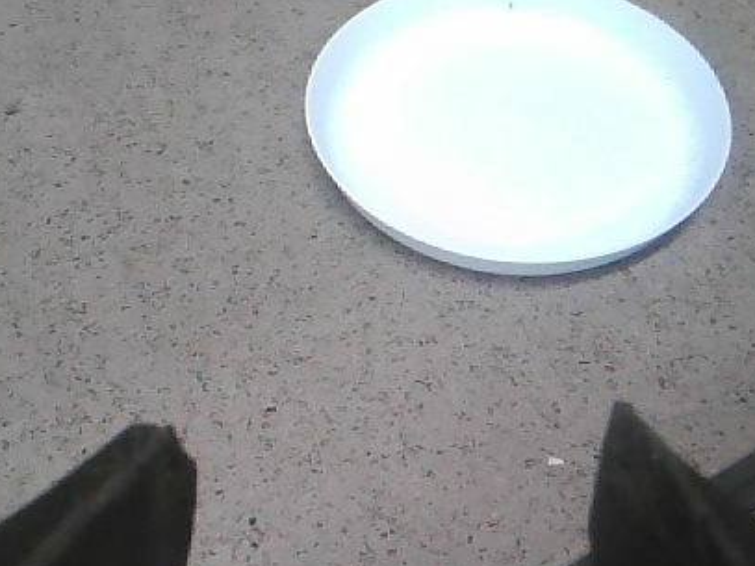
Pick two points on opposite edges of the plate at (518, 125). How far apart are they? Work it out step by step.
True size ≈ 17.7 cm
Edges: (308, 124), (729, 124)
Apparent size = 729 - 308 = 421 px
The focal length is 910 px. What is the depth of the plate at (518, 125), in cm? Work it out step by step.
Distance = focal length × true size / apparent size = 910 × 17.7 / 421 = 38.3 cm
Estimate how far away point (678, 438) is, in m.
0.312
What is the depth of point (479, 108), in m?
0.410
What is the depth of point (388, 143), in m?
0.395
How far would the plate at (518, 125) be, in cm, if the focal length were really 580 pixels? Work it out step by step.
Distance = focal length × true size / apparent size = 580 × 17.7 / 421 = 24.4 cm
